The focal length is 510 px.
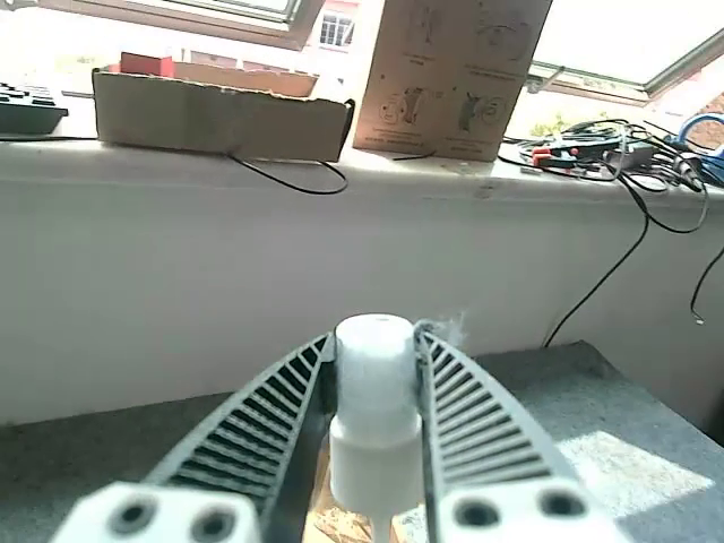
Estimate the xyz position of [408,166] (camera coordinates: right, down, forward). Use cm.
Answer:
(4.7, -10.2, 49.7)

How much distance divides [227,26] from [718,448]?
0.92m

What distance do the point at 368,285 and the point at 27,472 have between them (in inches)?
13.78

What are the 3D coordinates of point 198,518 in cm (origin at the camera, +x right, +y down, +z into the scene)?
(-2.3, 3.5, 7.3)

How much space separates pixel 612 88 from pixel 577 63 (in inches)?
5.65

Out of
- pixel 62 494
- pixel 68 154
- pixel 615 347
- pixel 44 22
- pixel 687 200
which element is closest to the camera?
pixel 68 154

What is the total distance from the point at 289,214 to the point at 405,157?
13.9 centimetres

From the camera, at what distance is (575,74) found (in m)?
1.13

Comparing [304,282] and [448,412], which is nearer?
[448,412]

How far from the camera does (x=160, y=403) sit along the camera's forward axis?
517mm

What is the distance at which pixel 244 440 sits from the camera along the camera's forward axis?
9.7cm

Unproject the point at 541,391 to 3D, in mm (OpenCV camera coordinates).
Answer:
(232, 154, 657)

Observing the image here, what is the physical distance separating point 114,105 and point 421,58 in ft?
0.93

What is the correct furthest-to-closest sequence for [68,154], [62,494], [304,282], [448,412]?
[304,282]
[62,494]
[68,154]
[448,412]

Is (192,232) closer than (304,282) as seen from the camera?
Yes

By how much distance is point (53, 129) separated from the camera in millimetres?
361

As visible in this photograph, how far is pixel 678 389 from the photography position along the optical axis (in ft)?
3.44

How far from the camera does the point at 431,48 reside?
0.49 meters

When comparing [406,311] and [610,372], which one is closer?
[406,311]

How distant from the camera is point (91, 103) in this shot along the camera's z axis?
18.09 inches

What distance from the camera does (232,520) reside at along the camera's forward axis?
74 millimetres

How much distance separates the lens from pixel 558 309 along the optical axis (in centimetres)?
73.4

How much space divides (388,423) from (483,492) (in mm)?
53
